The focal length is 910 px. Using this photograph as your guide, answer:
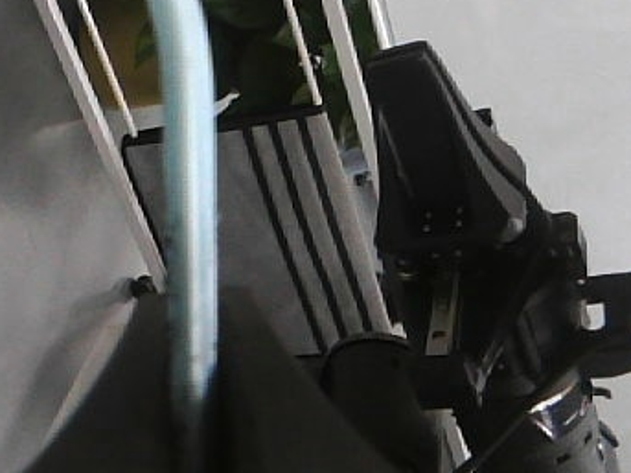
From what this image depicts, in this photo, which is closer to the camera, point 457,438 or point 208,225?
point 208,225

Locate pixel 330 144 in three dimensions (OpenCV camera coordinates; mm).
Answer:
(19, -115, 1151)

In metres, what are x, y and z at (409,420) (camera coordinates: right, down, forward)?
(0.038, 0.076, 0.406)

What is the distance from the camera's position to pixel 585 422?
1.328 feet

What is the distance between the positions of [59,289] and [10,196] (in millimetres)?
247

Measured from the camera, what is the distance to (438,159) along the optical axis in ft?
1.129

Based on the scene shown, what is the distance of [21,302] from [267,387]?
168.4cm

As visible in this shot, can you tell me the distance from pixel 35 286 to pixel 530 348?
1.502 metres

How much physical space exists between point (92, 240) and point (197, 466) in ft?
6.317

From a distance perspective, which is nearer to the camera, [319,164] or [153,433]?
[153,433]

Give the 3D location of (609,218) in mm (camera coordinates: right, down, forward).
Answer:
(354, -26, 1182)

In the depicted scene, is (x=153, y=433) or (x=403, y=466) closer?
(x=153, y=433)

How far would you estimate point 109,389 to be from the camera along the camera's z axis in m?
0.092

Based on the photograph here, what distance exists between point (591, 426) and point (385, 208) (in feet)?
0.435

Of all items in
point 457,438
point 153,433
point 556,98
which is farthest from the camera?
point 556,98

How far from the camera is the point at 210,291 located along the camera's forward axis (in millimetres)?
107

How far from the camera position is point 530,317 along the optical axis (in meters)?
0.367

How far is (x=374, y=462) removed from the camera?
83 millimetres

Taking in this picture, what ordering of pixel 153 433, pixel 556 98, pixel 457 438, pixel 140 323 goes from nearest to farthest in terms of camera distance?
1. pixel 153 433
2. pixel 140 323
3. pixel 457 438
4. pixel 556 98

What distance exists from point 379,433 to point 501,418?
54mm

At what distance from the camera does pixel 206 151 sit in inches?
3.70

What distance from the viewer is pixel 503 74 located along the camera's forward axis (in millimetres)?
1081

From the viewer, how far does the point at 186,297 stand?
10.4 cm
